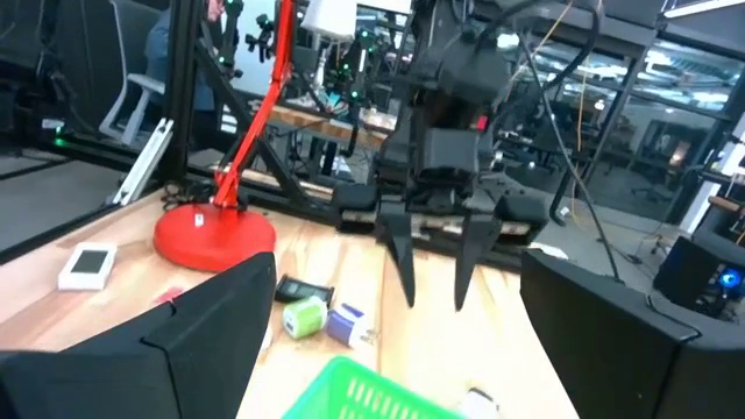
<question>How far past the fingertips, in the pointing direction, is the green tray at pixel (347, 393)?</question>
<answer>That'd be 11.5 centimeters.</answer>
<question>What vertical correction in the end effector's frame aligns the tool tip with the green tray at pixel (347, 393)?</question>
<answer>It's 17.1 centimeters down in the gripper's frame.</answer>
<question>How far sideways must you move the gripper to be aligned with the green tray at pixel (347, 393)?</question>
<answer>My estimate is 2.8 centimeters left.</answer>
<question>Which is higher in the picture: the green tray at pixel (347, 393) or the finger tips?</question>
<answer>The finger tips are higher in the picture.</answer>
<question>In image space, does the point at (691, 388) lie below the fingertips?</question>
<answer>Yes.</answer>
